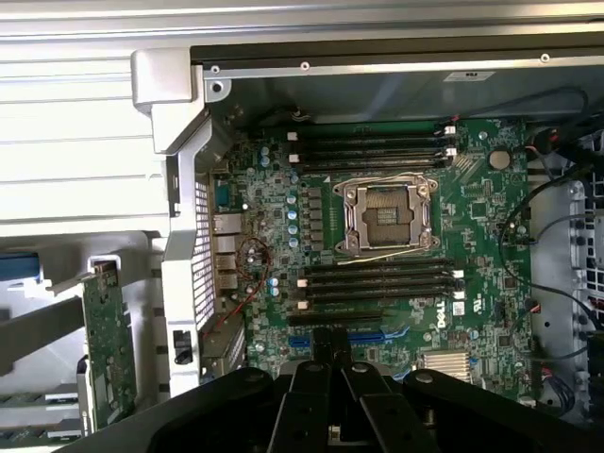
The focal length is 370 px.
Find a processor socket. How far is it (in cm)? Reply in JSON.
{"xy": [387, 209], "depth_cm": 35.8}
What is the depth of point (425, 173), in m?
0.358
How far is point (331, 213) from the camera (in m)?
0.358
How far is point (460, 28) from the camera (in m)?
0.356
